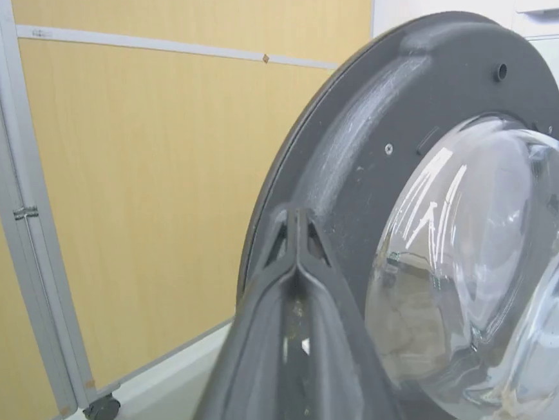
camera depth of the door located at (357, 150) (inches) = 9
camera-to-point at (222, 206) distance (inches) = 33
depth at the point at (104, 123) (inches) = 24
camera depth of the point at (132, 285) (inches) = 29
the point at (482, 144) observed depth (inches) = 10
